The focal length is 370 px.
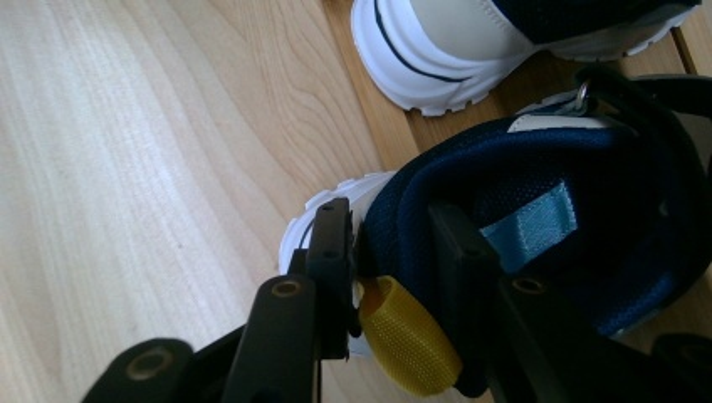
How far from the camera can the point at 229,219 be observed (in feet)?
0.615

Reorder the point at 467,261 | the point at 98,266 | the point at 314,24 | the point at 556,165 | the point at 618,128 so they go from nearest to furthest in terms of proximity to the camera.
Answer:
1. the point at 467,261
2. the point at 618,128
3. the point at 556,165
4. the point at 98,266
5. the point at 314,24

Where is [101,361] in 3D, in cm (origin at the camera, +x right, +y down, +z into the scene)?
(-12.2, 7.7, 17.4)

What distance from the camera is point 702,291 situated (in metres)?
0.220

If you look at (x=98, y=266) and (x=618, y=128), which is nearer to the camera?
(x=618, y=128)

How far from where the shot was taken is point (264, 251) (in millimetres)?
189

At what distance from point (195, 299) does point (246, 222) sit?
46 millimetres

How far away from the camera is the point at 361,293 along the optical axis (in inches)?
3.46

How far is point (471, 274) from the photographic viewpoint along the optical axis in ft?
0.240

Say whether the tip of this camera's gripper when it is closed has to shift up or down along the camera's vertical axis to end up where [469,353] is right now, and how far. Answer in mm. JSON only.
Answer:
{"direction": "down", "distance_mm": 26}

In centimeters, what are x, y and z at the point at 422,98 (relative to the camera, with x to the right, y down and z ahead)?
(3.3, -5.1, 18.2)

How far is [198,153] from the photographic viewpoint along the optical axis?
188 mm

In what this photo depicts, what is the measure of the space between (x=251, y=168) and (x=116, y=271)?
0.082 meters

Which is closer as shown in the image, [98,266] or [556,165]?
[556,165]

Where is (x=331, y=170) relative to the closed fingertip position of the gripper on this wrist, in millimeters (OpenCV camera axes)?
(-22, -23, 85)

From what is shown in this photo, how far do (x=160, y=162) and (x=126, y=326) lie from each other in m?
0.082

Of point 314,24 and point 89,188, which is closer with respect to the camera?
point 89,188

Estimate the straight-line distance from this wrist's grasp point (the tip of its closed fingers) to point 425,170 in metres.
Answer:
0.024

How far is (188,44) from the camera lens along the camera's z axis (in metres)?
0.190

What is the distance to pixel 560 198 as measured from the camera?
129mm

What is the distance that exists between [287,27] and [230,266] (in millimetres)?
131

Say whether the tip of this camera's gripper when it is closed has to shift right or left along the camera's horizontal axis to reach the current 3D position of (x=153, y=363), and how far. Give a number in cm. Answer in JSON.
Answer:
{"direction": "left", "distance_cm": 3.9}

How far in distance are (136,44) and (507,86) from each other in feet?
0.670

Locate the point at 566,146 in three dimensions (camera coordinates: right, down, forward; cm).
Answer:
(7.1, -1.8, 12.1)

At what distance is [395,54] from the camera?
6.59 inches

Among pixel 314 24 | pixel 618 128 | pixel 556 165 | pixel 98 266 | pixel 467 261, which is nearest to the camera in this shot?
pixel 467 261

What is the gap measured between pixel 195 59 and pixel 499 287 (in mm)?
188
